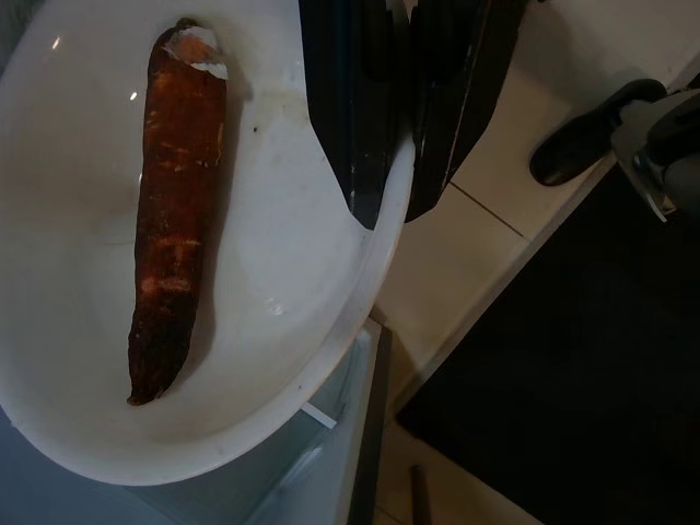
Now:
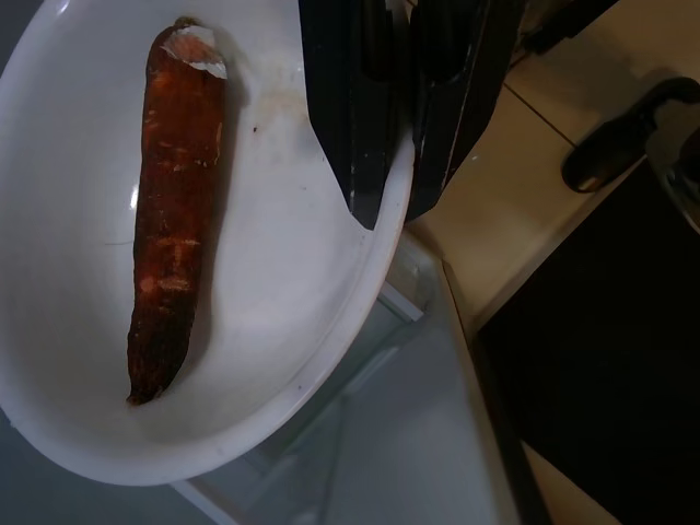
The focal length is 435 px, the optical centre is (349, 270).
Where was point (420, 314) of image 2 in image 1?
[334, 423]
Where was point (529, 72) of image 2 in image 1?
hidden
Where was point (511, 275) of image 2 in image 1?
[448, 332]
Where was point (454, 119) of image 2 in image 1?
on the gripper
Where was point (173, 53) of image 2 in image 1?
moved
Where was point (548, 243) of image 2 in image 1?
[478, 303]
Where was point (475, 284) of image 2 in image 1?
[416, 343]
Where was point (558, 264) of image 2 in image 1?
[489, 321]
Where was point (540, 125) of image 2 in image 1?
[460, 200]
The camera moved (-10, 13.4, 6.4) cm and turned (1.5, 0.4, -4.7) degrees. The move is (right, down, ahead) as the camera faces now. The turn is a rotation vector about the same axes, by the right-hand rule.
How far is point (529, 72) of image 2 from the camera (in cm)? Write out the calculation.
In image 1: hidden, so can't triangulate
Depth by eye ~ 60.9 cm
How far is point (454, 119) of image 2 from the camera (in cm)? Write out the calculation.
In image 1: it moves with the camera, so can't triangulate
Depth by eye ~ 7.1 cm
